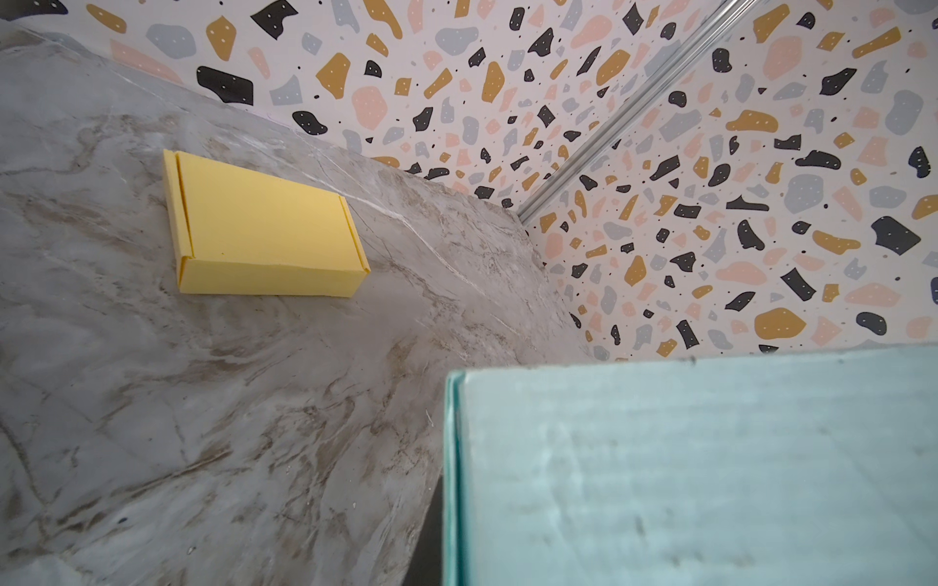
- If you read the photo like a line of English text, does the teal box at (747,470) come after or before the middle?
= after
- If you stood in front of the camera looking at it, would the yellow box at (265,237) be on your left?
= no
